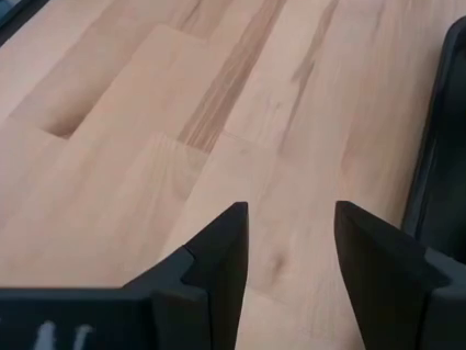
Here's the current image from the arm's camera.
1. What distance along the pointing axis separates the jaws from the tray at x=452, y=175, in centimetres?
16.0 cm from the fingertips.
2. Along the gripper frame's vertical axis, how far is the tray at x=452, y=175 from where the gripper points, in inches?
Move 2.2 in down.
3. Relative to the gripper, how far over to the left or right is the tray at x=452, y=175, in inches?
Roughly 5.6 in right.
